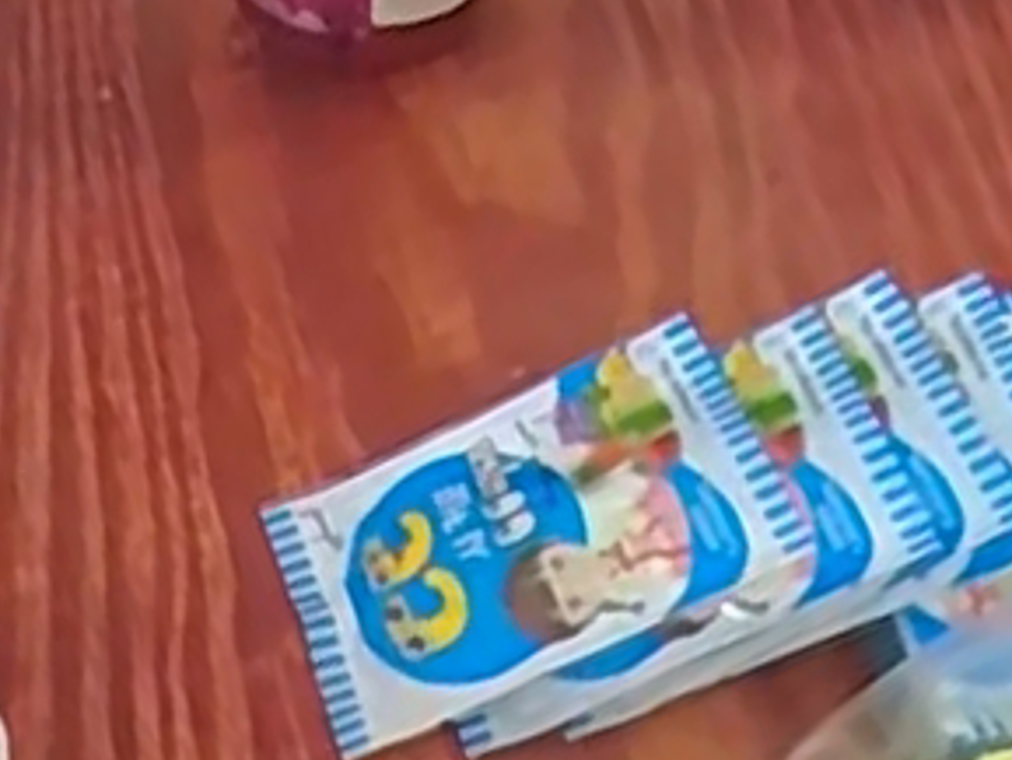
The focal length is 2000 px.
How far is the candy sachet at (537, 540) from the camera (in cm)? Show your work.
Edges: (303, 645), (758, 441)
Real size ≈ 10.5 cm
Size in the image = √((758 − 303)² + (645 − 441)²) = 499 px
Distance from the camera = focal length × real size ÷ size in the image = 2000 × 10.5 ÷ 499 = 42.1 cm
